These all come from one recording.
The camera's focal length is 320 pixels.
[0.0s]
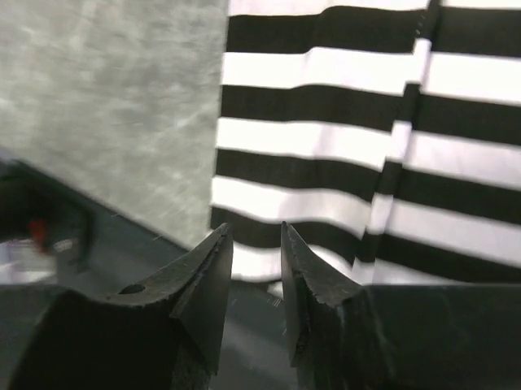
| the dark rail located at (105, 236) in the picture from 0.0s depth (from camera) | 0.288m |
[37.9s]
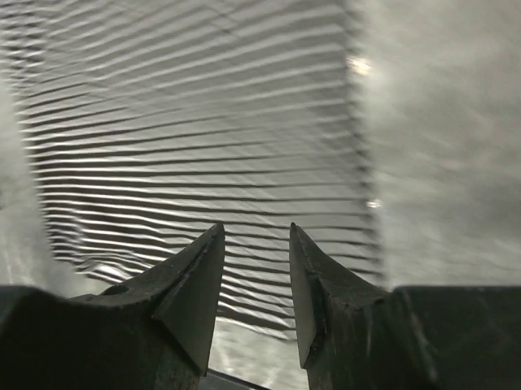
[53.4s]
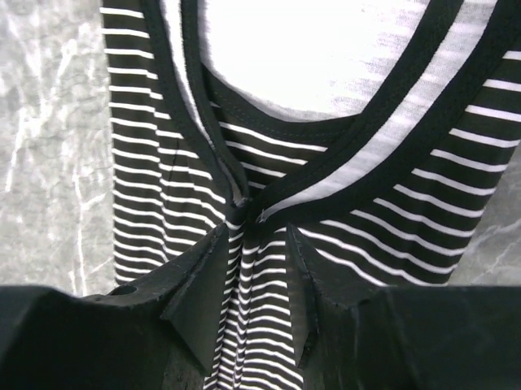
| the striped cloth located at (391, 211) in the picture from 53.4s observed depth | 0.150m |
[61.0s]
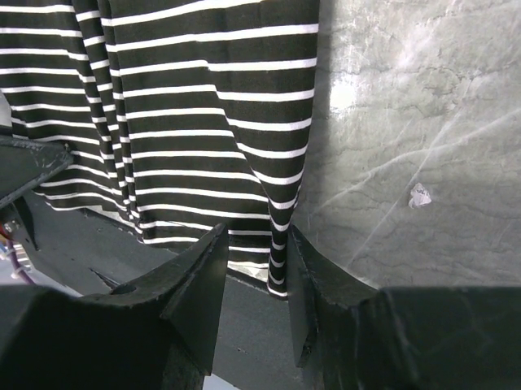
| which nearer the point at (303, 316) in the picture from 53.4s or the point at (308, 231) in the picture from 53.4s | The point at (303, 316) in the picture from 53.4s |
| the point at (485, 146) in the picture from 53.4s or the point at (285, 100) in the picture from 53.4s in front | The point at (485, 146) in the picture from 53.4s |
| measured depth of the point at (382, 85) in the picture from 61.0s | 0.102m |
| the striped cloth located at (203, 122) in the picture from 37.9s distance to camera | 0.238m |
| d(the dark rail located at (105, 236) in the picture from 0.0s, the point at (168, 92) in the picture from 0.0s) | 0.147m |
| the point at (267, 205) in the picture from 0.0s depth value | 0.213m |
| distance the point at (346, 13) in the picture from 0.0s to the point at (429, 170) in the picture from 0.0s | 0.093m |
